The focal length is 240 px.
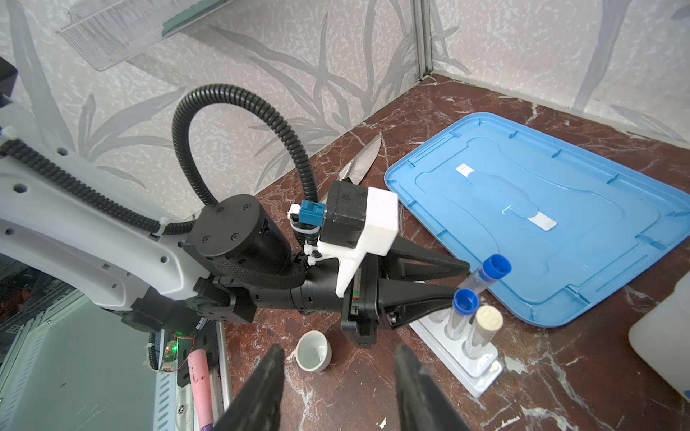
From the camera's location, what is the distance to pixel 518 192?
1.225 ft

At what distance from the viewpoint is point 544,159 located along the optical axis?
15.32 inches

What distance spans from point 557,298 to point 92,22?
2.325 feet

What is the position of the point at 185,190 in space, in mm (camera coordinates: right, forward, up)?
(-398, 642, 65)

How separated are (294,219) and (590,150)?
481mm

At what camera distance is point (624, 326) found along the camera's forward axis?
0.254 metres

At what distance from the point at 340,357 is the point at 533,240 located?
0.300 metres

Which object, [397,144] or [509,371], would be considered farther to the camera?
[397,144]

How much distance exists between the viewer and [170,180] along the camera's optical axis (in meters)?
0.613

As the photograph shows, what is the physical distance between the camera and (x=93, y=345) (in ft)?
1.704

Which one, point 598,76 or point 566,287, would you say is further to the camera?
point 598,76

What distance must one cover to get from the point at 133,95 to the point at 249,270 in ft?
1.751

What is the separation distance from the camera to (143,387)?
415mm

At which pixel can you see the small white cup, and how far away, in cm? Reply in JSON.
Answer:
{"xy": [313, 350], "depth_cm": 33.1}

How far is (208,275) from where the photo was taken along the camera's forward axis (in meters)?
0.235

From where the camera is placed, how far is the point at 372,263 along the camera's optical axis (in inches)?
8.13

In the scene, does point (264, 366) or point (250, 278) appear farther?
point (250, 278)

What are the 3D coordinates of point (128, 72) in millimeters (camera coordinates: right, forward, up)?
(-404, 473, 264)

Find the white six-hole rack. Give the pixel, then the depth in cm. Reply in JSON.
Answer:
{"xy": [474, 376], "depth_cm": 23.5}
